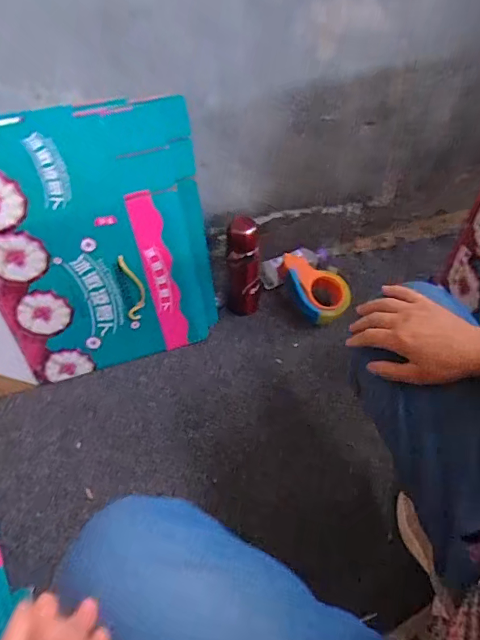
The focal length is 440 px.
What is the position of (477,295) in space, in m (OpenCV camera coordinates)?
(0.405, -0.041, 0.756)

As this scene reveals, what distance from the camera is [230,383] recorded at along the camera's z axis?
2.951ft

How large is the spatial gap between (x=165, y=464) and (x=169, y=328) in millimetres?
279

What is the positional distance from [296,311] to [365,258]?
26.0 cm

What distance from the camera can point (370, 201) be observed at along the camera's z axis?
1083 mm

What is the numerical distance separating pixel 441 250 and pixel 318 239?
337 mm

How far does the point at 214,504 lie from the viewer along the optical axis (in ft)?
2.473

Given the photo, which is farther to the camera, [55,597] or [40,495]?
[40,495]

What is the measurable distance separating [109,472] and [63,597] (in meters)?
0.516

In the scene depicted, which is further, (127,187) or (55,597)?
(127,187)

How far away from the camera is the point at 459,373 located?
43.4 cm

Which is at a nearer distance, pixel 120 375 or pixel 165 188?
pixel 165 188

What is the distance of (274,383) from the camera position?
890 mm

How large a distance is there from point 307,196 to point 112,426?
0.636 metres

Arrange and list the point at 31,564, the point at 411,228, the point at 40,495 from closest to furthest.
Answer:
the point at 31,564, the point at 40,495, the point at 411,228

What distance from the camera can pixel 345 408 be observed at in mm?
841

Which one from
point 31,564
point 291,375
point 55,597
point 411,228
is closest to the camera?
point 55,597

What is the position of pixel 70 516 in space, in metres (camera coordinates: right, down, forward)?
(-0.281, 0.325, 0.733)

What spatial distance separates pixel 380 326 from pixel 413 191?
791 millimetres

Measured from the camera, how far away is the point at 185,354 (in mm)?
945

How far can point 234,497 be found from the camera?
75.5 centimetres

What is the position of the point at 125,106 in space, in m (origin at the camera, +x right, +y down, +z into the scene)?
(-0.184, -0.341, 0.709)

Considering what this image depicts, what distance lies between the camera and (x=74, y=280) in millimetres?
815
